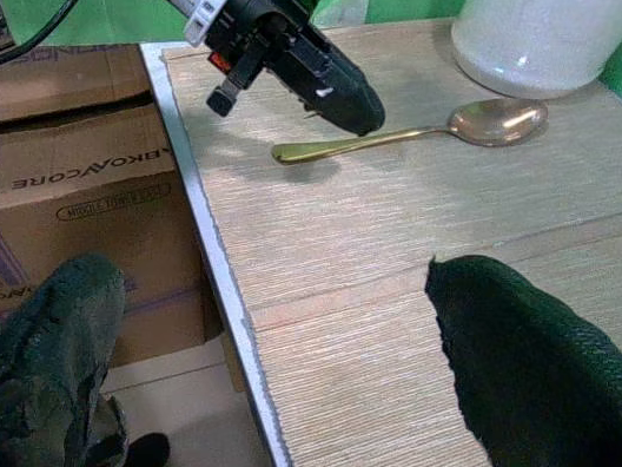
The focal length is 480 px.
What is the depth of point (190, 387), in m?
0.868
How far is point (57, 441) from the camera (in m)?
0.068
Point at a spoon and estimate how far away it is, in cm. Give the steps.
Position in the image: (495, 122)
Opposite edges: (274, 147), (547, 117)
Size in the image = √((547 - 274)² + (147 - 117)²) = 275 px
True size ≈ 19.2 cm
Distance = focal length · true size / size in the image = 480 · 19.2 / 275 = 33.5 cm
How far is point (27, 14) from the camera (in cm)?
37.7
